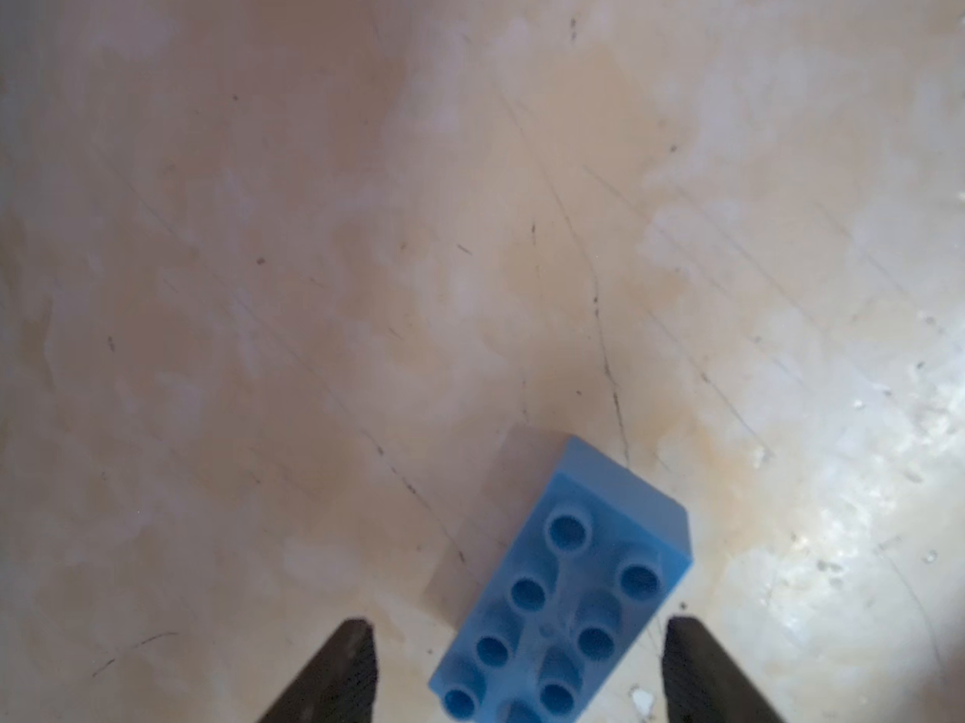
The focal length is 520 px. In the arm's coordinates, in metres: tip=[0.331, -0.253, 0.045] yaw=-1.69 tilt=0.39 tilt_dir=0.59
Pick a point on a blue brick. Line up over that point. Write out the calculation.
Blue brick: pixel (560, 600)
Going straight down, the gripper lands at: (533, 599)
Offset right in the picture ≈ 0.005 m
Offset up in the picture ≈ 0.000 m
Picture right, in the arm's axes = (cos(yaw), sin(yaw)) = (cos(-1.69), sin(-1.69)) = (-0.119, -0.993)
Picture up, in the arm's axes = (-sin(yaw), cos(yaw)) = (0.993, -0.119)
Move = offset right × picture right + offset up × picture up = 0.005 × (-0.119, -0.993) + 0.000 × (0.993, -0.119) = (-0.001, -0.005) m
New position = tip + move = (0.331, -0.253) + (-0.001, -0.005) = (0.330, -0.258) m
Length of the move = √((-0.001)² + (-0.005)²) = 0.005 m
Lined up before the move (within 0.02 m)? 0.005 < 0.02, so yes
